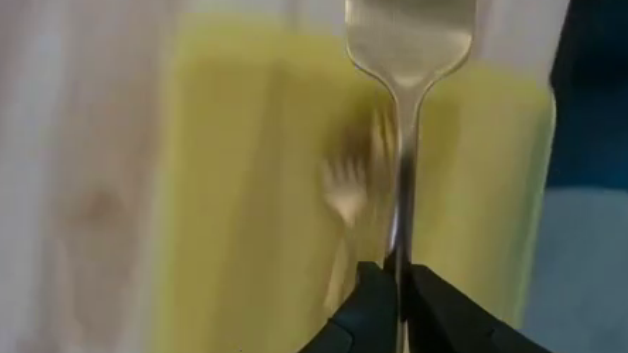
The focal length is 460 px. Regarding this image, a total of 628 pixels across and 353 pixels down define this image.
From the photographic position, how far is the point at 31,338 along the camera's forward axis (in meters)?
0.225

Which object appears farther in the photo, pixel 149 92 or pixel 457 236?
pixel 457 236

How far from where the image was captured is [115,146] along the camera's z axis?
8.88 inches

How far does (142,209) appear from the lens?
0.233 m

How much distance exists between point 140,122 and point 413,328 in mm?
182

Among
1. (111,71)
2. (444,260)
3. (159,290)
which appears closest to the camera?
(111,71)

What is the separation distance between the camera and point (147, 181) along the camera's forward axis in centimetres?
23.2

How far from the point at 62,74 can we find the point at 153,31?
4.3 cm

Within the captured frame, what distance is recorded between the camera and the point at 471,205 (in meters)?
0.300

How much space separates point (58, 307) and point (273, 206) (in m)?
0.114

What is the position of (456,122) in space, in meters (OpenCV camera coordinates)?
(0.091, -0.035, 0.287)

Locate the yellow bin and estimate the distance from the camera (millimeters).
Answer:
[242, 199], 249 millimeters

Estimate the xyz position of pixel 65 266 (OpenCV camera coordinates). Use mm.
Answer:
(-117, 43, 226)

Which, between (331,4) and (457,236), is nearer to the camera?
(331,4)

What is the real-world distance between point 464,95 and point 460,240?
0.097 metres

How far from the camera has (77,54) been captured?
8.50 inches

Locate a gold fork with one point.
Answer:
(410, 30)

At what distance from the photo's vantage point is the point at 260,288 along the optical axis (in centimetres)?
25.9

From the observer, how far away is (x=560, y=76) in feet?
1.018
